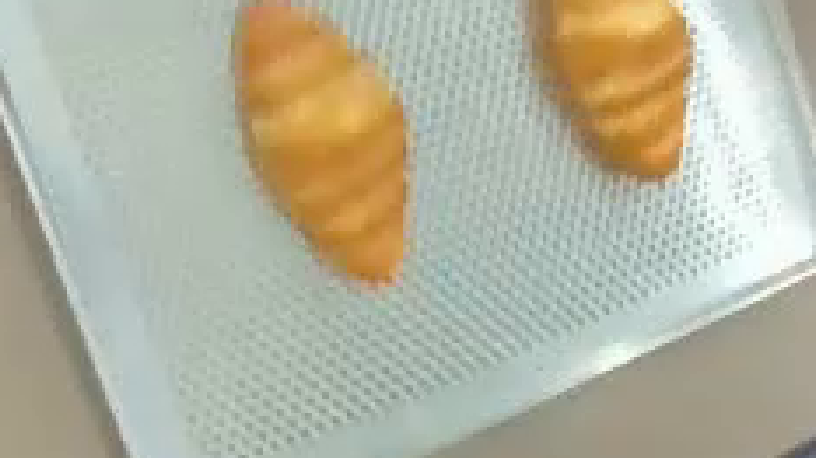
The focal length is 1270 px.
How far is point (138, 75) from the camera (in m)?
0.579
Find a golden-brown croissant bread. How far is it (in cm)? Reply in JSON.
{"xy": [323, 117], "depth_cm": 56.3}
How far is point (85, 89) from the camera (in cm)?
57.1
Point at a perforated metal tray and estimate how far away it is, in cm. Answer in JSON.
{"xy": [267, 386], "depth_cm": 60.7}
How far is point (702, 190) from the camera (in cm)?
68.1
